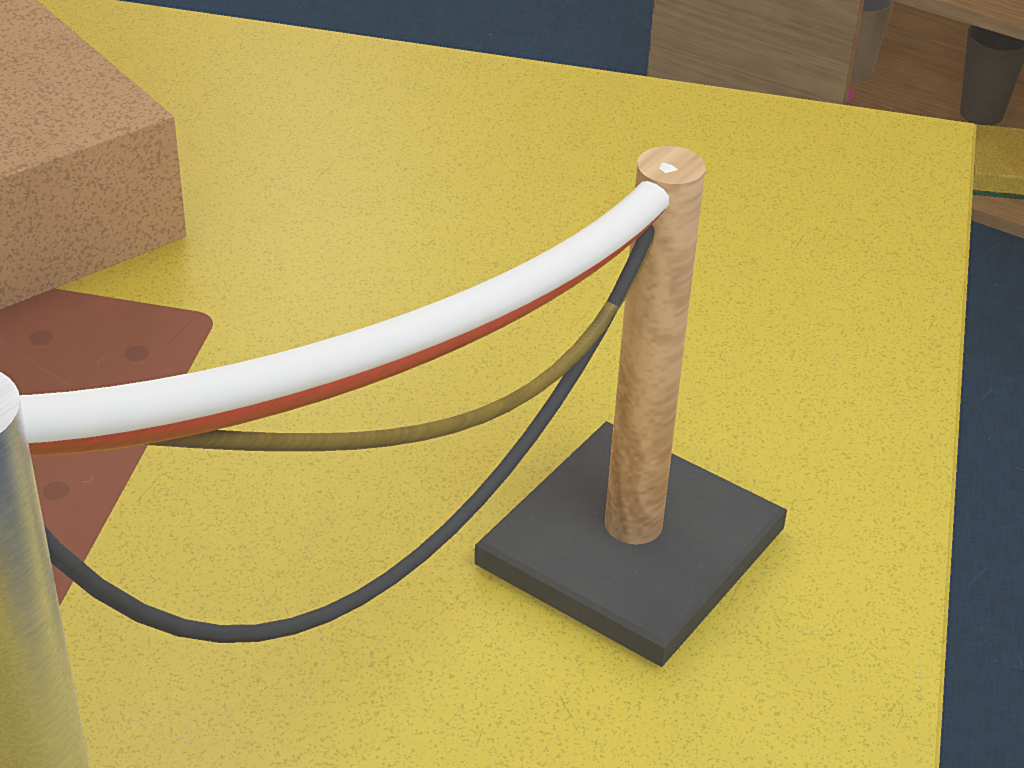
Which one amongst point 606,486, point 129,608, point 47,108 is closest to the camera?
point 129,608

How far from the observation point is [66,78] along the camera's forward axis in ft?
2.91

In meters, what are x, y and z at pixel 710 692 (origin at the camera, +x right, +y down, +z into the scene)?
(0.076, 0.118, 0.696)

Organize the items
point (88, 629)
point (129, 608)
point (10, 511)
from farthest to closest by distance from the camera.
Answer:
1. point (88, 629)
2. point (129, 608)
3. point (10, 511)

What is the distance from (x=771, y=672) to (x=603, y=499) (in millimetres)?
102

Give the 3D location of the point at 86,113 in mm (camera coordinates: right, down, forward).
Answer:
(-202, -129, 863)

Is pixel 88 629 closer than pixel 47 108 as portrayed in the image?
Yes

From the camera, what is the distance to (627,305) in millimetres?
666

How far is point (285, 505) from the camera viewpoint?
2.516ft

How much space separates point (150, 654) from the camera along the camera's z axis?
0.70 metres

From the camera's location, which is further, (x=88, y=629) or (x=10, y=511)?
(x=88, y=629)

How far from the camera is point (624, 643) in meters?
0.71

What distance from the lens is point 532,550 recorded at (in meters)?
0.73

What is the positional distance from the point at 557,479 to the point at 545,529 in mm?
30

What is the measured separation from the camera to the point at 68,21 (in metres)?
1.07

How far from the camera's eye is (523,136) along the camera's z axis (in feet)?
3.25

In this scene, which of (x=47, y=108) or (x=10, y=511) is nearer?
(x=10, y=511)

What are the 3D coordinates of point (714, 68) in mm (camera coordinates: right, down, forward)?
(250, -389, 2238)

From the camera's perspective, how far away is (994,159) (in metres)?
2.19

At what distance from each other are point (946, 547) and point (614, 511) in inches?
5.72

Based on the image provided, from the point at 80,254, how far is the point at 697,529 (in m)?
0.34

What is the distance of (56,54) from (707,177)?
341mm

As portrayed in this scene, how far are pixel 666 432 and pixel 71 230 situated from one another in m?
0.33
